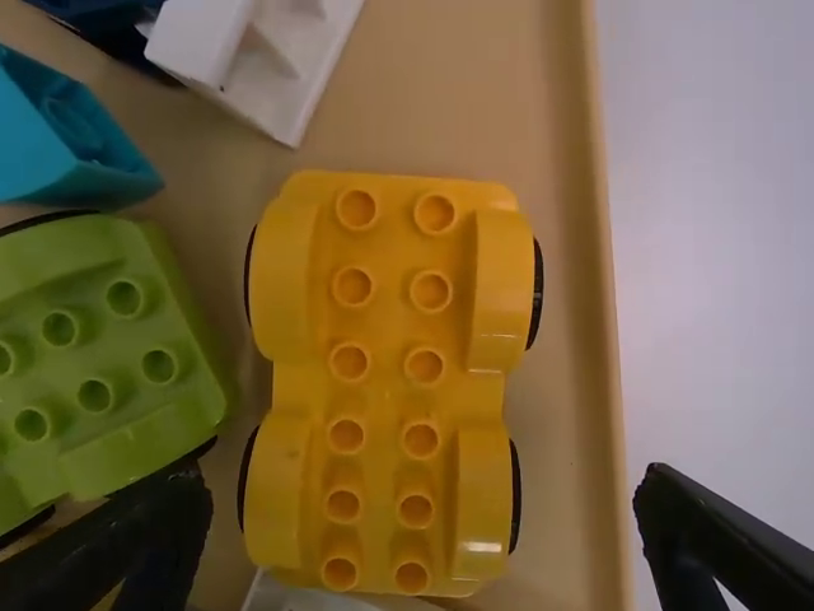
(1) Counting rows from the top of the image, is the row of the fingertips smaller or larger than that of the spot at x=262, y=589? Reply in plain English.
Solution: The row number is smaller for the fingertips.
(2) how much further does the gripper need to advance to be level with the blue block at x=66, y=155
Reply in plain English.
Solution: In the pointing direction, the distance still to close between the jaws and the blue block at x=66, y=155 is 2.8 cm.
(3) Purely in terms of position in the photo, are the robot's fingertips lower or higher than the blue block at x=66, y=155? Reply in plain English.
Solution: In the photo, the robot's fingertips appear lower than the blue block at x=66, y=155.
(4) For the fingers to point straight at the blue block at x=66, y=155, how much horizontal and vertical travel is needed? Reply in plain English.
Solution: The alignment correction needed for the blue block at x=66, y=155 in the end effector's frame is 6.8 cm left and 5.8 cm up.
